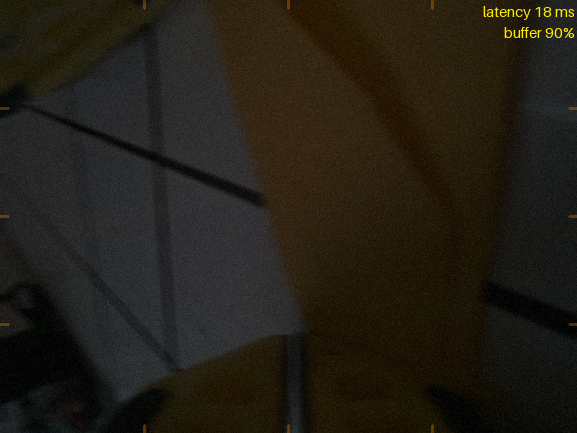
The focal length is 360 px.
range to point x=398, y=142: 0.067 m
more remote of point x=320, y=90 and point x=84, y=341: point x=84, y=341
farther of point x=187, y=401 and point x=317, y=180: point x=317, y=180
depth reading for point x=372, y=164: 0.072 m
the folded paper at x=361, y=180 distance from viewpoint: 0.074 m
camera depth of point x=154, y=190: 0.142 m
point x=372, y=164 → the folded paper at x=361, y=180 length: 0.004 m
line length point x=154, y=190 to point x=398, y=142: 0.106 m
